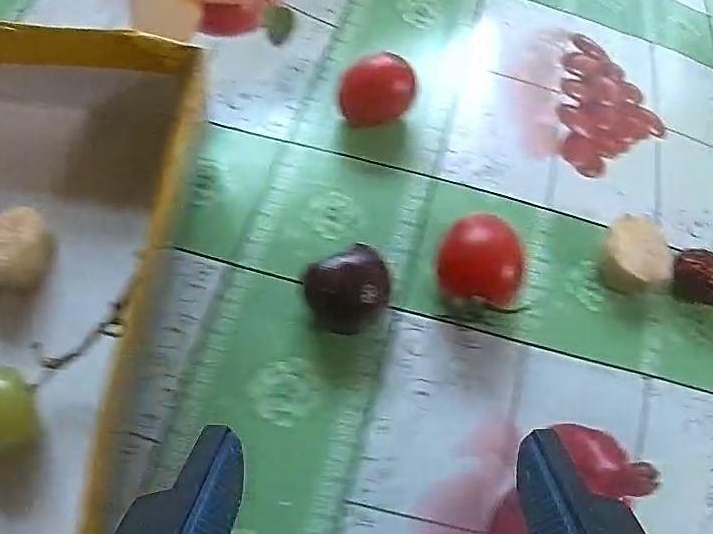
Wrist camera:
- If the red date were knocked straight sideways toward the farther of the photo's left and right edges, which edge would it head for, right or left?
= left
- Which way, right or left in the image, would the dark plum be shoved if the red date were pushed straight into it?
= left
